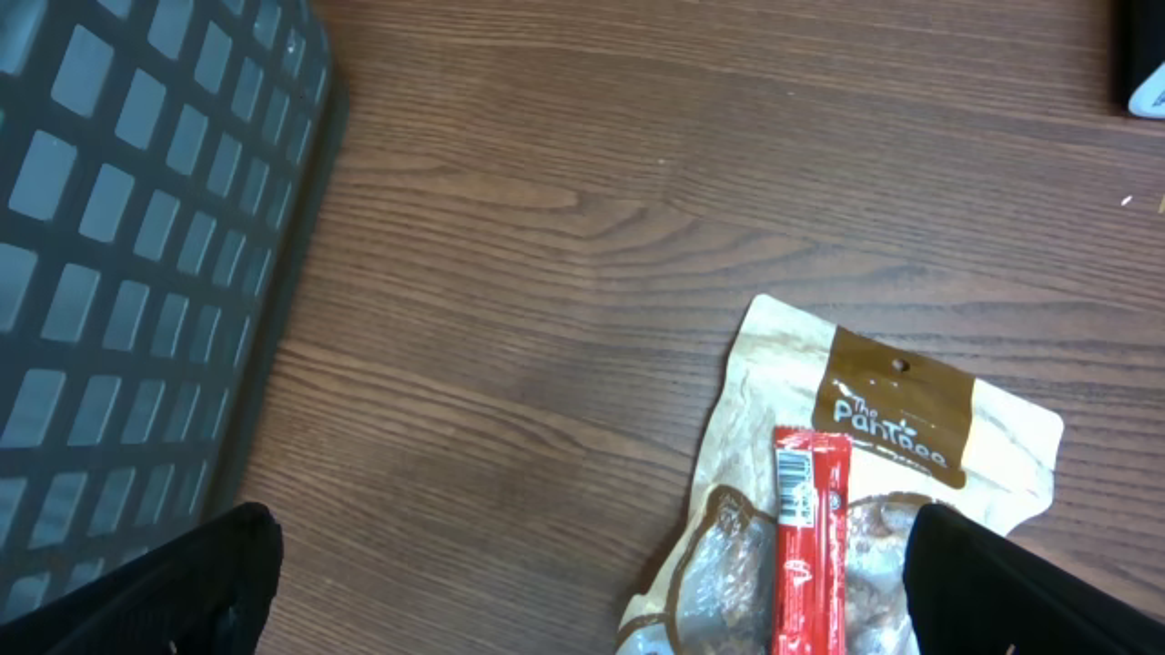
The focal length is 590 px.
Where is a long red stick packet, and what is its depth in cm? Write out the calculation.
Pixel: (810, 452)
Opposite edges: (779, 541), (846, 541)
Span in the image = 846 − 779 = 67 px
True span ≈ 2.9 cm
Distance from the camera = focal length × true span / span in the image = 590 × 2.9 / 67 = 25.5 cm
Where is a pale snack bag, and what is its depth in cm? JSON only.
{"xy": [956, 444], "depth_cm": 26.8}
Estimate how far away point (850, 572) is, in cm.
25.9
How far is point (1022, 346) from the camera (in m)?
0.290
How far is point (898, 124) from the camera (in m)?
0.320
